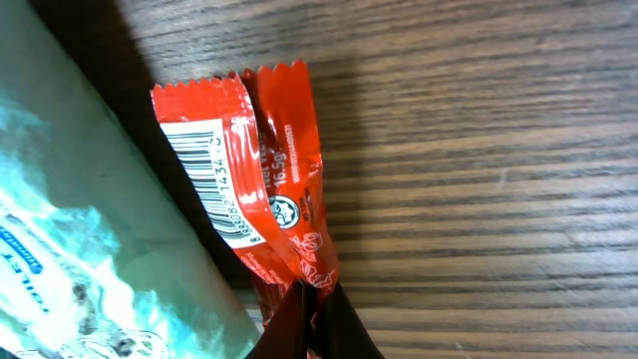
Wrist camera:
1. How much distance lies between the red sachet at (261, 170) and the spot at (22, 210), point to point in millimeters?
~50 millimeters
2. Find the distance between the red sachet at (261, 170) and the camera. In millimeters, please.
About 66 millimeters.
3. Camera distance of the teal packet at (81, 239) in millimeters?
Looks like 70 millimeters.
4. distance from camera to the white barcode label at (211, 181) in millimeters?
I'd say 72 millimeters.
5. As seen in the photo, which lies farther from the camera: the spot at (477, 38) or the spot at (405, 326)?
The spot at (405, 326), I'd say.
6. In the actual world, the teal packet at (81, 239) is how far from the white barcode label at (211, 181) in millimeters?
It comes to 31 millimeters.
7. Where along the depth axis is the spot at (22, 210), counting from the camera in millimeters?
Its depth is about 66 millimeters.
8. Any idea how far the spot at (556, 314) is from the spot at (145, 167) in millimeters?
About 112 millimeters.
